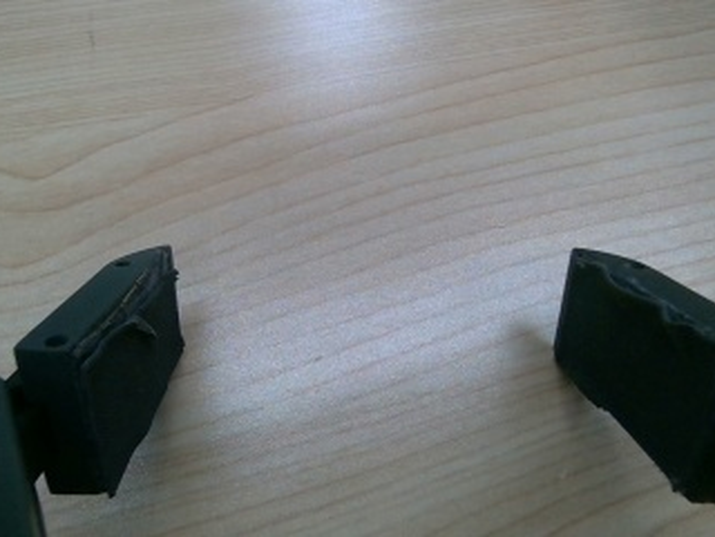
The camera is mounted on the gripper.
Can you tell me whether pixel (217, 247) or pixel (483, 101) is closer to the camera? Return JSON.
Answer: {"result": "pixel (217, 247)"}
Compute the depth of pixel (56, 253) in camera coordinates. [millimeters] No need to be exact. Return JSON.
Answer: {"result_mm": 106}
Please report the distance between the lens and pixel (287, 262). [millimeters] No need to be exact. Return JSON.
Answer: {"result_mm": 109}
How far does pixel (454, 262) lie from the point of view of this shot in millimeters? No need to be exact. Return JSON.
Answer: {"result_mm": 111}
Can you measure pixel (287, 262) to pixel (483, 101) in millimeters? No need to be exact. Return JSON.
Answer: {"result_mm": 71}
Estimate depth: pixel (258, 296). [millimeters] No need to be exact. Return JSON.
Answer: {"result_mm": 105}
